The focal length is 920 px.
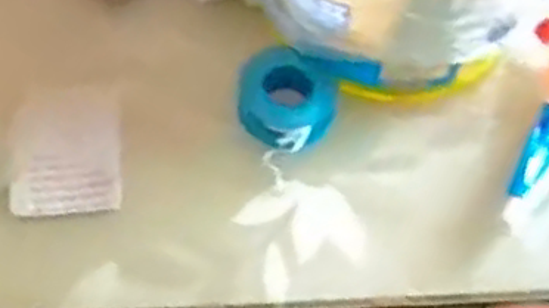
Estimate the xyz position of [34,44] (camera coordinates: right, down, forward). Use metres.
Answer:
(-0.134, -0.061, 0.508)

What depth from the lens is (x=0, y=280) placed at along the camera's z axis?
435mm

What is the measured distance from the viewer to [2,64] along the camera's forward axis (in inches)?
19.70

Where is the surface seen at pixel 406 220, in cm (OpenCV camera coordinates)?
(6.7, 3.4, 46.4)

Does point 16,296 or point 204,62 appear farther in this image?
point 204,62

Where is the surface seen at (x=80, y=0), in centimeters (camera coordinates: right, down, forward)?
(-11.1, -8.7, 52.1)

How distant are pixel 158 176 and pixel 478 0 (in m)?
0.180

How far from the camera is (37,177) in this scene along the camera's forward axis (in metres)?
0.463

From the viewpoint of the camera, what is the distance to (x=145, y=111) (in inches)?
19.33

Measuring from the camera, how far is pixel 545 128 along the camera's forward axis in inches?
19.23

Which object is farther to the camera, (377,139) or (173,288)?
(377,139)

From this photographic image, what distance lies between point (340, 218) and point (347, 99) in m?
0.076

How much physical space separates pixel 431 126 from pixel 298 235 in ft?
0.328

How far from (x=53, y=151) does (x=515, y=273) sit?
0.241m

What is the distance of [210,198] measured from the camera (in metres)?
0.467

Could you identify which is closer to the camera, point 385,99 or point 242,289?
point 242,289

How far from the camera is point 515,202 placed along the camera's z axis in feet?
1.503

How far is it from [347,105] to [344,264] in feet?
0.320

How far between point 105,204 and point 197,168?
51mm

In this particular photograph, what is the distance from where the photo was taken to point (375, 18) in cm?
44.9

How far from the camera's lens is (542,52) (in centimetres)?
51.8
